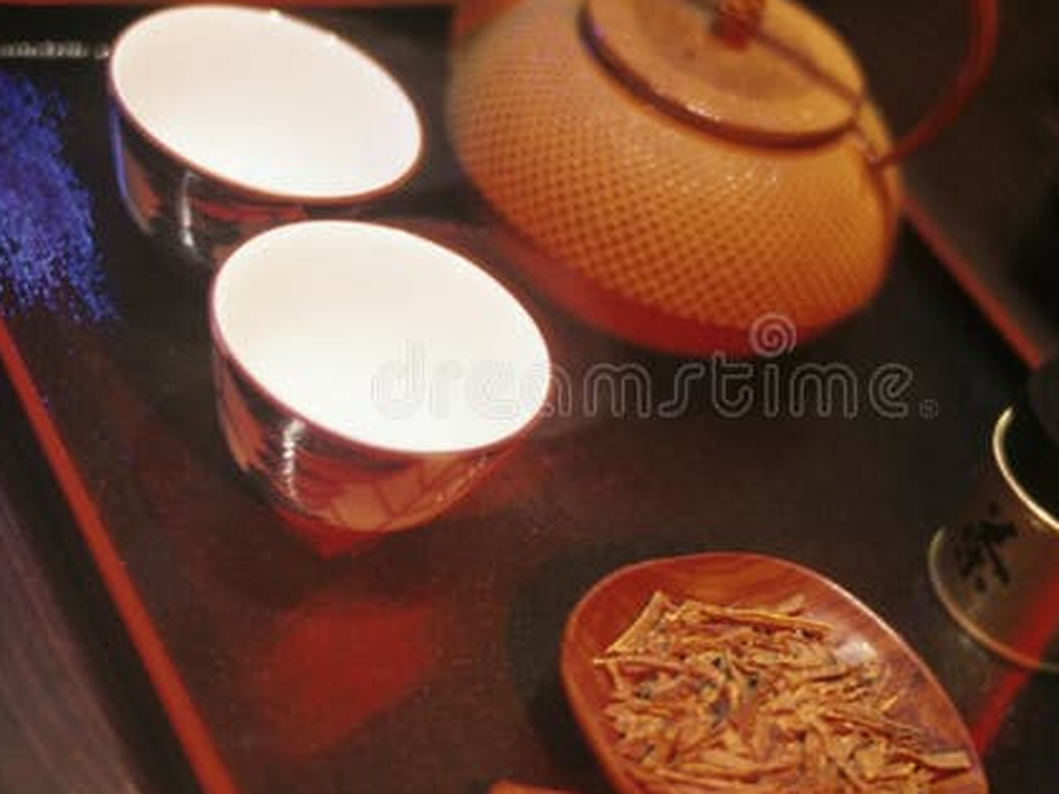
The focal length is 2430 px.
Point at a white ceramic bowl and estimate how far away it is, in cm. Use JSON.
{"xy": [370, 372], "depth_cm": 65.0}
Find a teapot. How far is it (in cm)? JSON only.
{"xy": [691, 112], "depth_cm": 66.9}
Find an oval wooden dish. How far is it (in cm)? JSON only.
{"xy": [845, 641], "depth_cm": 64.0}
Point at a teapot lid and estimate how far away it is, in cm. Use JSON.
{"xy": [724, 51], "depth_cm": 68.9}
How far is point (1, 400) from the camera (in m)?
0.63
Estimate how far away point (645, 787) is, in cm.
57.9
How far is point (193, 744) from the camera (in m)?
0.56
